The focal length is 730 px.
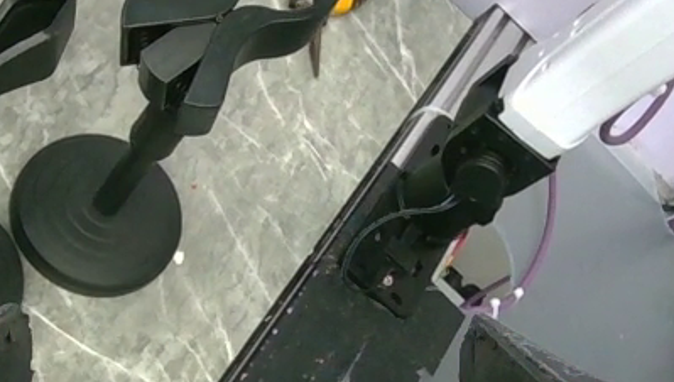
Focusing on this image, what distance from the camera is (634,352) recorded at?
2.274 ft

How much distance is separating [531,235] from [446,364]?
171mm

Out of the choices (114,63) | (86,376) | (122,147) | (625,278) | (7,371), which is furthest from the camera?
(625,278)

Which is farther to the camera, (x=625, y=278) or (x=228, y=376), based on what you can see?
(x=625, y=278)

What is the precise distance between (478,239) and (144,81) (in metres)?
0.416

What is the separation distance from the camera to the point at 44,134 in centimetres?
46.9

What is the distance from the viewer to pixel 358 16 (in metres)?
0.680

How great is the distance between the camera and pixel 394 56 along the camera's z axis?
68.4 cm

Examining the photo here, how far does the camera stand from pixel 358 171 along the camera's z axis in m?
0.604

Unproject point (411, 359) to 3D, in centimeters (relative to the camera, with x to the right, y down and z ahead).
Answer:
(5.5, 12.7, 55.0)

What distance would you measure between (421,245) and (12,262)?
1.018 feet

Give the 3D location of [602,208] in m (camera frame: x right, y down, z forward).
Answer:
(0.264, 0.019, 0.754)

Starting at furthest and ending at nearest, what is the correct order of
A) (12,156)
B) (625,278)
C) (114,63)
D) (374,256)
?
(625,278) > (374,256) > (114,63) > (12,156)

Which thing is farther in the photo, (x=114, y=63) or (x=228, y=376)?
(x=114, y=63)

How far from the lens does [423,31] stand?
2.365 feet

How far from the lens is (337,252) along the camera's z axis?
21.84 inches

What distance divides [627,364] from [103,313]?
0.483 meters

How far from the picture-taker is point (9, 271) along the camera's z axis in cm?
41.0

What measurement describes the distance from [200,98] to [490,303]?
1.319ft

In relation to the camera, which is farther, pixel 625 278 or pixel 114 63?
pixel 625 278

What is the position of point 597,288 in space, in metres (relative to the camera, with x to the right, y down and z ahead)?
(0.242, 0.092, 0.701)

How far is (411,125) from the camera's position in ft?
2.164

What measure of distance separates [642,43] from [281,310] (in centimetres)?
28.4
